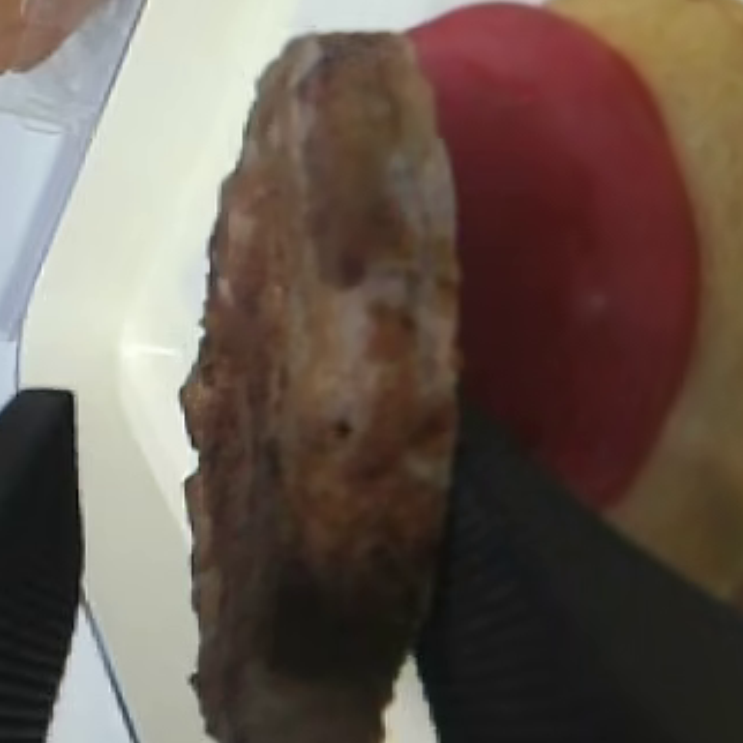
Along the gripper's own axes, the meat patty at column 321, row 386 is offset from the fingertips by 0 inches right, 1 inch up and 1 inch back.
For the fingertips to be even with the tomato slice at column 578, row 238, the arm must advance 1 inch.
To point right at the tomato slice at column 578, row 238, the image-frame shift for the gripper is up.
